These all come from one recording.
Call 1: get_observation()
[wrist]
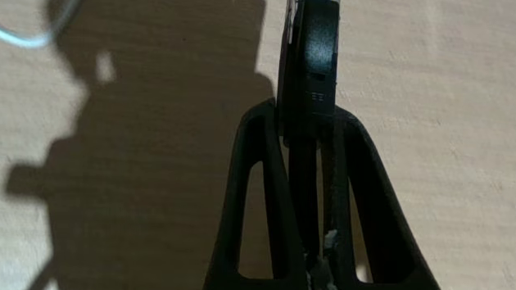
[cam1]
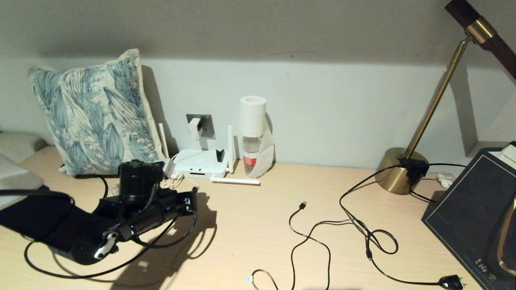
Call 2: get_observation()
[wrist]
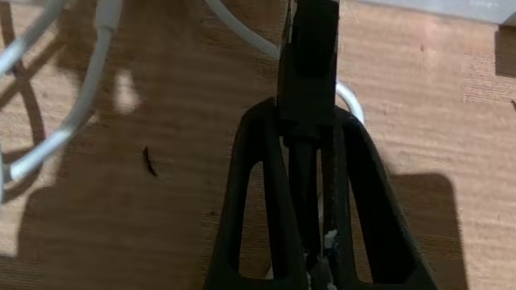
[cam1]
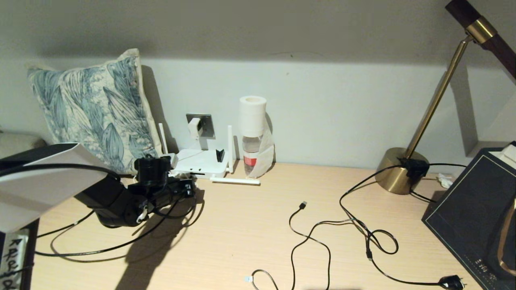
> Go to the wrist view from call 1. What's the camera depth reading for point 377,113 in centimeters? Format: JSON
{"estimate_cm": 24.1}
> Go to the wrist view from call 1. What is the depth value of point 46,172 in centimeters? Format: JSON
{"estimate_cm": 19.7}
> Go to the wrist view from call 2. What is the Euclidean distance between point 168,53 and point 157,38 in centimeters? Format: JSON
{"estimate_cm": 0.6}
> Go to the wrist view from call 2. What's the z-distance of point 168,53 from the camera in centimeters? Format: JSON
{"estimate_cm": 14.7}
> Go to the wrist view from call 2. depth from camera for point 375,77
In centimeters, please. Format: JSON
{"estimate_cm": 15.5}
